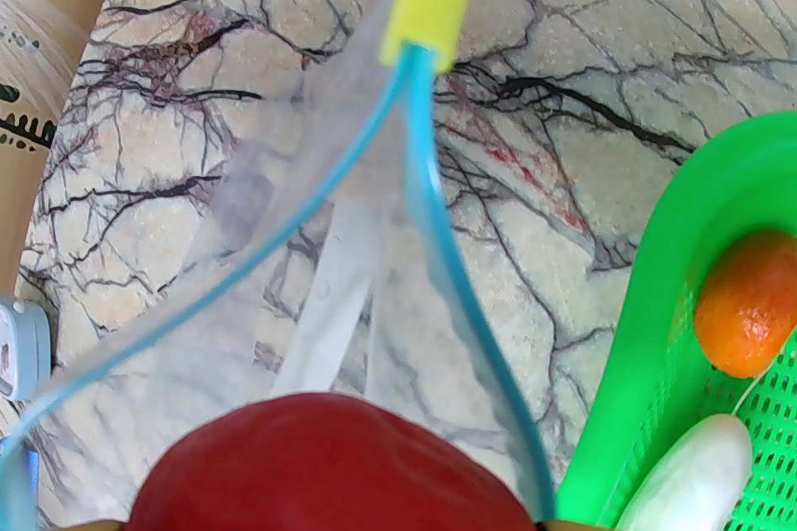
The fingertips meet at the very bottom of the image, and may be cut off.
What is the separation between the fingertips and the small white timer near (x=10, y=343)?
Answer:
44 centimetres.
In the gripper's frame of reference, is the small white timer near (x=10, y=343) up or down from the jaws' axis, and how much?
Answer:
Down 19 centimetres.
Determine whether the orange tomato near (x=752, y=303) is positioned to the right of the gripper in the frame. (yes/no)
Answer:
Yes.
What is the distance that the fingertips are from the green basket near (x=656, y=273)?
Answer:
12 centimetres.
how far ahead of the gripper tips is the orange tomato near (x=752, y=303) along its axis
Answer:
7 centimetres.
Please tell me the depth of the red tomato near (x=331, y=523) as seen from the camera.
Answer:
7 centimetres.
